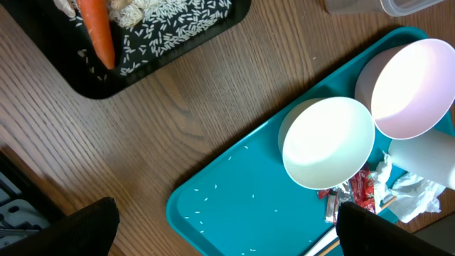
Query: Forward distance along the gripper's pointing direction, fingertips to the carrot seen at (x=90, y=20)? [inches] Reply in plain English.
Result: The forward offset of the carrot seen at (x=90, y=20) from the gripper's fingertips along the tool axis is 6.1 inches.
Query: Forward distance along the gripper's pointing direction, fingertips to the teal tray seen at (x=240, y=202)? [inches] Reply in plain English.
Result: The forward offset of the teal tray seen at (x=240, y=202) from the gripper's fingertips along the tool axis is 7.1 inches.
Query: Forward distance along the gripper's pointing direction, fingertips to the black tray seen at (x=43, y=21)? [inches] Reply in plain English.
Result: The forward offset of the black tray seen at (x=43, y=21) from the gripper's fingertips along the tool axis is 6.4 inches.
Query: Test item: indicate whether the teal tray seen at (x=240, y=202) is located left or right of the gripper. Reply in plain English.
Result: To center on the teal tray seen at (x=240, y=202), the arm must translate right.
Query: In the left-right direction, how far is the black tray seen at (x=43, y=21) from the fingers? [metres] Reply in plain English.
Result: Lining my fingers up with the black tray seen at (x=43, y=21) takes a sideways move of 0.172 metres left.
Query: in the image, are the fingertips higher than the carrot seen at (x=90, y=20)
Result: No.
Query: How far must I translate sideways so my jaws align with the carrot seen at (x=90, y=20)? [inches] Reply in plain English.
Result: To be in line with the carrot seen at (x=90, y=20), the fingertips should slide 4.8 inches left.
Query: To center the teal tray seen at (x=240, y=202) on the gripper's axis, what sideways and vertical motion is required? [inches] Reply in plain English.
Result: In the end effector's frame, pointing the fingers straight at the teal tray seen at (x=240, y=202) calls for a shift of 0.7 inches right and 6.6 inches down.
